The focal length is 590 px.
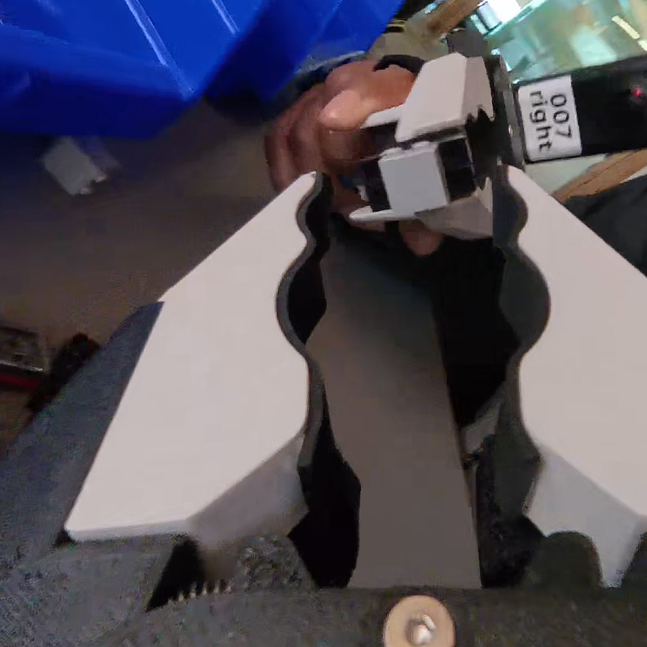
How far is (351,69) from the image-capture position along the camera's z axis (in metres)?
0.246

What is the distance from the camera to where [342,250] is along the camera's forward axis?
0.364 metres

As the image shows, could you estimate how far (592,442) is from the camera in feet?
0.227

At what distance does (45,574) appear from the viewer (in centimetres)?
6.8

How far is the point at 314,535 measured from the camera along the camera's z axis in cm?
22.8

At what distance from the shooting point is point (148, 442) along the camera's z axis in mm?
79

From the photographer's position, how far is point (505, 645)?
0.052 m

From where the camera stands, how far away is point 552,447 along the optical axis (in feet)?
0.228

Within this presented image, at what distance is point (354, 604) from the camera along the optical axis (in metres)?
0.057
